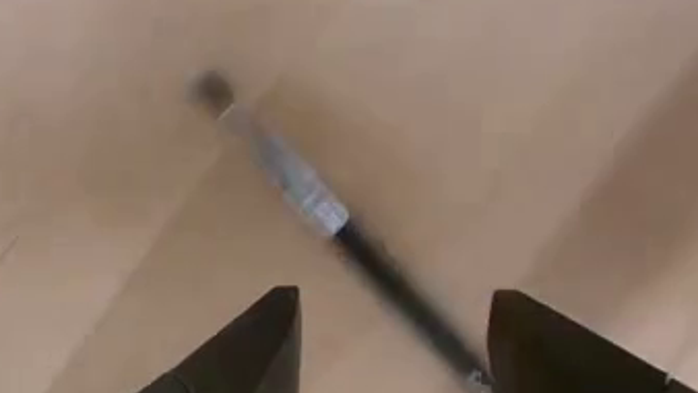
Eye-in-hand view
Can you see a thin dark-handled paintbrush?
Yes
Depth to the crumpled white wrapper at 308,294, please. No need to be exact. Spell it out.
No crumpled white wrapper visible
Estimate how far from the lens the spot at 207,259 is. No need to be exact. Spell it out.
Five inches
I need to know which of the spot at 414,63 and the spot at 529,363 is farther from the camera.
The spot at 414,63
